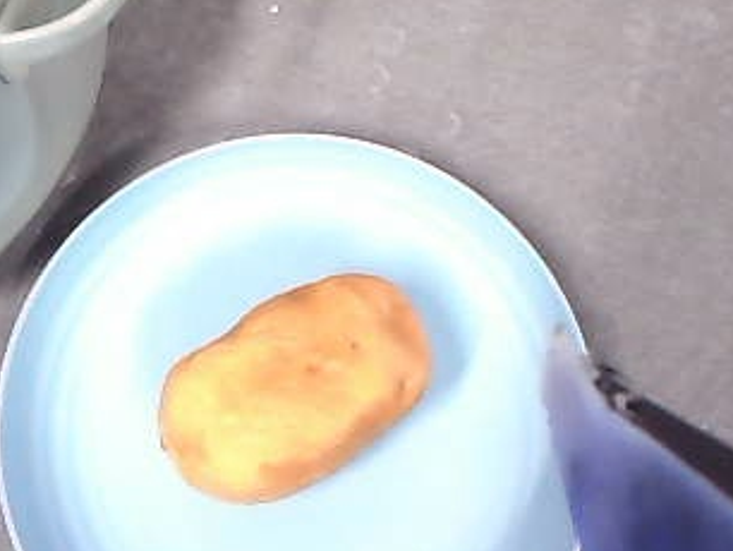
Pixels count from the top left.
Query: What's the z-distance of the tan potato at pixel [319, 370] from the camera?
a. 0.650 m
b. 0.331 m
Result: b
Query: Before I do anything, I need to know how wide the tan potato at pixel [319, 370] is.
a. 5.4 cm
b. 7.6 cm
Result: a
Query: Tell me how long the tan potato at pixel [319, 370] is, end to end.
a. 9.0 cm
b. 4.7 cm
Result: a
